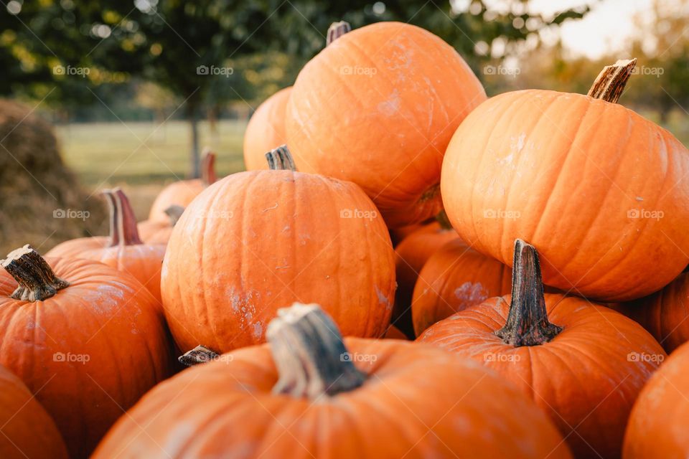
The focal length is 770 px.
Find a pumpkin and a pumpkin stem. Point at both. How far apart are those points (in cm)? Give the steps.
Pumpkin: pixel (275, 257), depth ≈ 86.3 cm
Pumpkin stem: pixel (527, 302), depth ≈ 80.2 cm
Gap across the image ≈ 27.2 cm
Depth gap = 86.3 - 80.2 = 6.1 cm
Total distance = √(gap across the image² + depth gap²) = √(27.2² + 6.1²) = 27.9 cm
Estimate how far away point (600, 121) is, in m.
0.852
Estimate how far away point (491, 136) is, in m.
0.889
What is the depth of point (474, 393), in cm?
60.2
